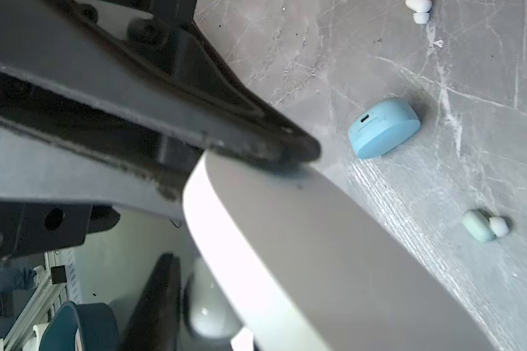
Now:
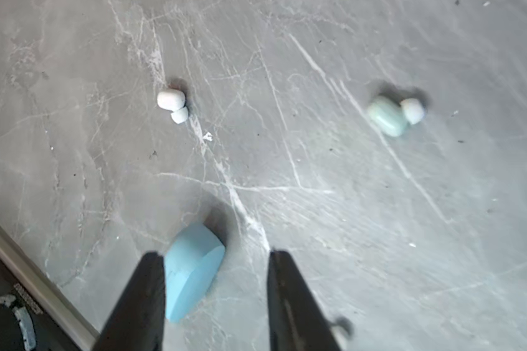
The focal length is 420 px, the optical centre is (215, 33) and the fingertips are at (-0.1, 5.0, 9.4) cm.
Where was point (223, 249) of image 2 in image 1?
[418, 127]
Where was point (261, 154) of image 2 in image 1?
[487, 72]
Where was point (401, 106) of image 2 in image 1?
out of view
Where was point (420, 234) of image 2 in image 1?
out of view
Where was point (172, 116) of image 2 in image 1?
[413, 16]
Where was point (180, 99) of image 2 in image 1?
[427, 6]
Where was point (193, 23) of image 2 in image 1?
out of view
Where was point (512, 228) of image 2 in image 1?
out of view
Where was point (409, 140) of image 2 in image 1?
out of view
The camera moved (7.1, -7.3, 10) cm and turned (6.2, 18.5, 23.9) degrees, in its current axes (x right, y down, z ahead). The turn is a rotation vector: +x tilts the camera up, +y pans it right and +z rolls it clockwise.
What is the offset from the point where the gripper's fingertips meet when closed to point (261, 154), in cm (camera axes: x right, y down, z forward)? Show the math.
Same point in image 1: (487, 72)
Lens distortion: small
With the camera's turn undone = (487, 72) rotated by (-6.2, -18.5, -23.9) degrees = (329, 36)
Parallax in y = 36 - 154 = -118 px
Pixels from centre = 36 - 33 = 3 px
Depth = (focal length * move down - pixels from centre * move ahead) / parallax = (420 * (-7.3) - 3 * 10) / (-118) = (-3066 - 30) / (-118) = -3096 / (-118) = 26.2 cm
Right of the camera ~ 2.9 cm
Down from the camera ~ 7.1 cm
Offset = (right, down, depth) - fingertips = (2.9, 7.1, 26.2) - (-0.1, 5.0, 9.4) = (3.0, 2.1, 16.8) cm
If I closed now, would that point be between the fingertips? no
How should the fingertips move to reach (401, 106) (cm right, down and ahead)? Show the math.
Same point in image 1: out of view, so can't triangulate
Depth by eye ~ 21.6 cm
Right of the camera ~ 9.6 cm
Down from the camera ~ 3.5 cm
Offset = (right, down, depth) - fingertips = (9.6, 3.5, 21.6) - (-0.1, 5.0, 9.4) = (9.7, -1.5, 12.2) cm
If I closed now, would that point be between the fingertips? no
